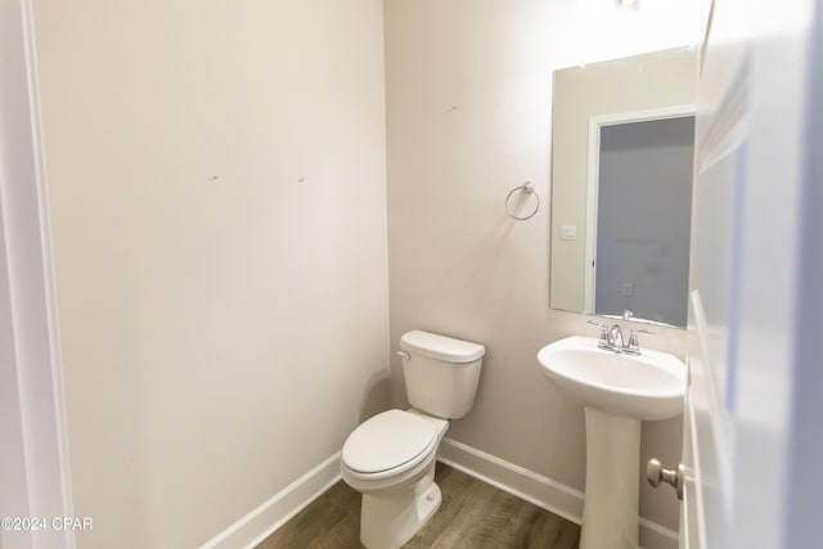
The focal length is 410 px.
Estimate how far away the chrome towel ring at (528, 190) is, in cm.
179.4
